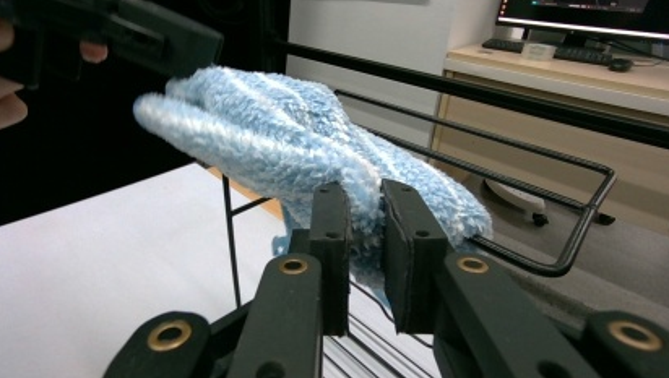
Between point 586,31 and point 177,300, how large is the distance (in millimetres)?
1646

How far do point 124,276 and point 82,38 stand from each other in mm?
389

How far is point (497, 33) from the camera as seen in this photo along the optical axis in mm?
1575

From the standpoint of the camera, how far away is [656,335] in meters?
0.050

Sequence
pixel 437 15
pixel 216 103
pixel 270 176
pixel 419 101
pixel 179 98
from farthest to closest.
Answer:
pixel 419 101 > pixel 437 15 > pixel 179 98 > pixel 216 103 > pixel 270 176

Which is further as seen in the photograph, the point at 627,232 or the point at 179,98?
the point at 627,232

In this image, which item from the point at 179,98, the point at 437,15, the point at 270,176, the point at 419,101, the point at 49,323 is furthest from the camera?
the point at 419,101

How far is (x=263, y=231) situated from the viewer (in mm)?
541

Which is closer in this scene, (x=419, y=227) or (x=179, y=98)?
(x=419, y=227)

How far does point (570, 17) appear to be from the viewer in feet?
4.448

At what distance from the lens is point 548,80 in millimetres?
1106

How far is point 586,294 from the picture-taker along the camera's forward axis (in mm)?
1297

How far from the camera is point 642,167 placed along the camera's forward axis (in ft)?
3.516

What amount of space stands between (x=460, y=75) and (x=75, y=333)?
1.307 m

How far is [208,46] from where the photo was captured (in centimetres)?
15.1

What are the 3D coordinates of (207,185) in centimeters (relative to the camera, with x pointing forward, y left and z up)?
(64.6, 23.4, 0.6)

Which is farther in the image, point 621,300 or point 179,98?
point 621,300

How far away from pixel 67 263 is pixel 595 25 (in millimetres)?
1735

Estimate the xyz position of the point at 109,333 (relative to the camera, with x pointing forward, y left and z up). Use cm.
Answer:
(37.5, 24.1, -15.5)

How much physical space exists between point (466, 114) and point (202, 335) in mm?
1466

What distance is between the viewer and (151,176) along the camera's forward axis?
159.6 cm

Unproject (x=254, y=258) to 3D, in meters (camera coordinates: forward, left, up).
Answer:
(0.488, 0.111, -0.097)

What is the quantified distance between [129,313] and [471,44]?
1499 millimetres
